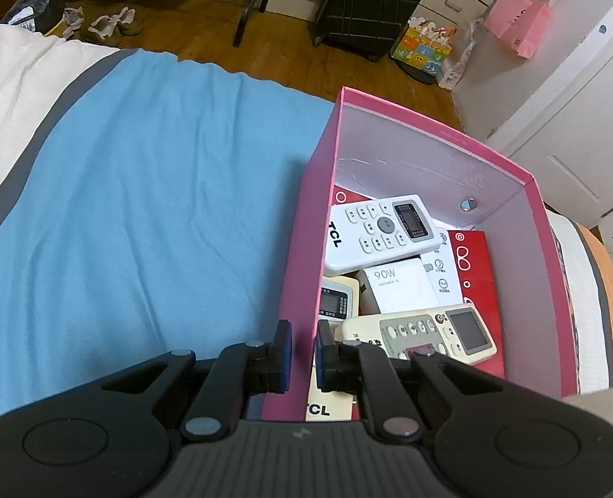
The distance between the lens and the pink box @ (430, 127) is 25.4 cm.
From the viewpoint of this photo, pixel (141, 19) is 99.9 cm away.
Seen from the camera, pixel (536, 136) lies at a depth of 113.3 cm.
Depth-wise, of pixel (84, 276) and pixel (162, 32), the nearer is pixel (84, 276).
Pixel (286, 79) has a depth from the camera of 109.7 cm.
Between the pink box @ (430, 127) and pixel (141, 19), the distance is 133.7 cm.
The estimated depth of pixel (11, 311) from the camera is 17.9 cm.
